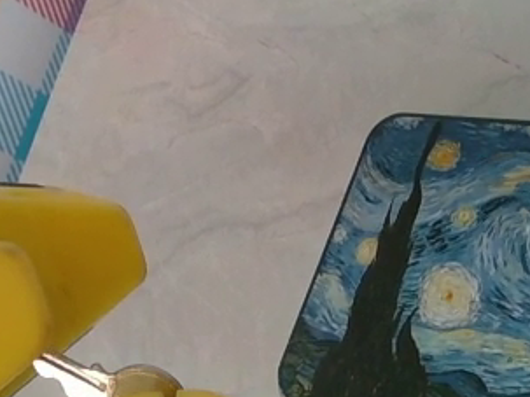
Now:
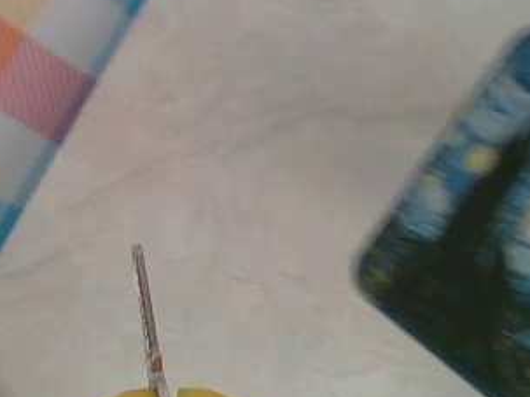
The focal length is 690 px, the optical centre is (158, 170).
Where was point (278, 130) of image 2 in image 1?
[183, 248]
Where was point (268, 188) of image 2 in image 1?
[184, 308]
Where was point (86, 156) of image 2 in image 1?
hidden
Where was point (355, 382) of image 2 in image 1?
out of view
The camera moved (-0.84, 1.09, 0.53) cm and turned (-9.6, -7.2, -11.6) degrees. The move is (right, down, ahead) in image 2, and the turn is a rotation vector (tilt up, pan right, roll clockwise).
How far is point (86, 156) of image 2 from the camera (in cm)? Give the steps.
Same point in image 1: hidden, so can't triangulate
Depth by eye ≈ 67.6 cm
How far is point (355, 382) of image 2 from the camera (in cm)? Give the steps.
Same point in image 1: out of view, so can't triangulate
Depth by eye ≈ 34.0 cm
